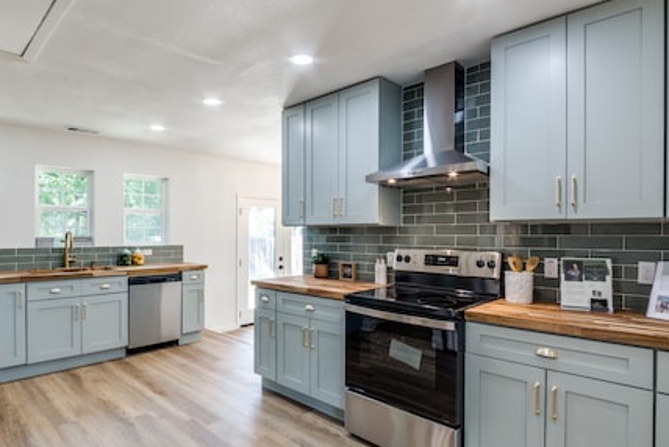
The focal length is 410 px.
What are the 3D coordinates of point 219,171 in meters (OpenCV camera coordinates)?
(-1.71, -0.77, 5.85)

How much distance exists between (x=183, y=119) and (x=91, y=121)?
3.09ft

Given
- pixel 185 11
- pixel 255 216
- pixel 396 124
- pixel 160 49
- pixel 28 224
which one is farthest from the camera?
pixel 255 216

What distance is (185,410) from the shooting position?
2.98m

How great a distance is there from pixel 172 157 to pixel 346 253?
10.1 feet

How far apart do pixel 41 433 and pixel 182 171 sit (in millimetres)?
3547

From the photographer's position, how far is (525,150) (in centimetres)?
230

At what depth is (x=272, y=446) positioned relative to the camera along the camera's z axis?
254 centimetres

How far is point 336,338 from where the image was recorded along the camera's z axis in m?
2.83

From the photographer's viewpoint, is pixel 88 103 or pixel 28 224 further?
pixel 28 224

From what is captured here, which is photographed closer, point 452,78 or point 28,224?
point 452,78

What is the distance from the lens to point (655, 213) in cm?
196

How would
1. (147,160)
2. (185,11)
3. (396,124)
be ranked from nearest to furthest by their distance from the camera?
(185,11), (396,124), (147,160)

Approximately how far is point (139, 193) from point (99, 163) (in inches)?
25.0

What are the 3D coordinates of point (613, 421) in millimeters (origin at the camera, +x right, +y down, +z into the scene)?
(1170, 838, 1834)

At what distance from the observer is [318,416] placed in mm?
2968

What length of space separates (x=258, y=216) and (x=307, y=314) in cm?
374

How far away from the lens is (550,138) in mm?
2226

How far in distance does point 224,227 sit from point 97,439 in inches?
145

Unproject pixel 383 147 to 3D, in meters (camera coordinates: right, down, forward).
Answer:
(0.35, -0.56, 3.04)

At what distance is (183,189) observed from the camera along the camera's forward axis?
5414 mm

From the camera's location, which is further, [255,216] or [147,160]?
[255,216]

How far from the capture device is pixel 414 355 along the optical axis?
2.35 meters
